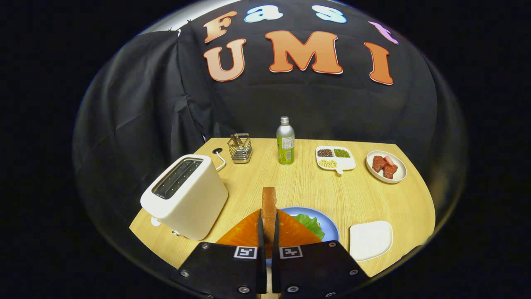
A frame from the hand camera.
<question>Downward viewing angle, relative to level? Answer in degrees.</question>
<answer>33 degrees</answer>
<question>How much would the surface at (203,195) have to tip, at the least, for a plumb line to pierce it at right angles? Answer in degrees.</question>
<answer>90 degrees</answer>
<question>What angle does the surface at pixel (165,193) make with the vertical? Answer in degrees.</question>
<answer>81 degrees</answer>
